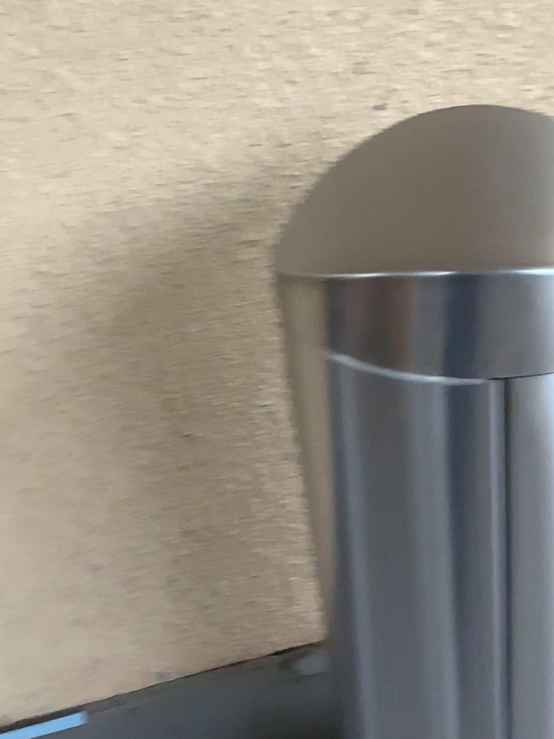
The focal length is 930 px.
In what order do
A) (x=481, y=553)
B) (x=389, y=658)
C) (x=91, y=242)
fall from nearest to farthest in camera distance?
(x=481, y=553) < (x=389, y=658) < (x=91, y=242)

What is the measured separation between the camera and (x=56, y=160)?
3.92 ft

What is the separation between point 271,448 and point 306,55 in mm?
640

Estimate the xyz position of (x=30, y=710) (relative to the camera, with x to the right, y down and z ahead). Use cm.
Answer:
(-44, 61, 172)

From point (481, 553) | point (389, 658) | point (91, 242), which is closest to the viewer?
point (481, 553)

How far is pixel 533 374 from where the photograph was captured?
77 centimetres

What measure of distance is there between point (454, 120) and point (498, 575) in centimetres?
47

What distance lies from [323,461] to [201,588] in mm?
488

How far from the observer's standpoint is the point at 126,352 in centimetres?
137

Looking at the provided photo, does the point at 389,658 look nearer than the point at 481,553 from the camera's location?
No

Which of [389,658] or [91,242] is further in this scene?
[91,242]

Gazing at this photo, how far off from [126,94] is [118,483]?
0.63 metres

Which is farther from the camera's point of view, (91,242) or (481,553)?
(91,242)

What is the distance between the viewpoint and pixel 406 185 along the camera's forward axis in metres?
0.87

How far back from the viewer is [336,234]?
0.83 metres

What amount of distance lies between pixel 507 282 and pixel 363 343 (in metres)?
0.14

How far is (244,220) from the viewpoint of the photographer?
1.30 metres

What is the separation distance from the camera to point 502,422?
2.63 ft

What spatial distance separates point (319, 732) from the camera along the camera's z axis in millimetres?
1621

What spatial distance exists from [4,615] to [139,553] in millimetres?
250

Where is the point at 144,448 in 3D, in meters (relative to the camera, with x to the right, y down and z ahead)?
(-0.21, 0.12, 1.47)

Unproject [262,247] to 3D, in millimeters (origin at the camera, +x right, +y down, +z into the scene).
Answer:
(-21, -176, 1325)

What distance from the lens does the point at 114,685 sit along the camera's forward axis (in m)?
1.73
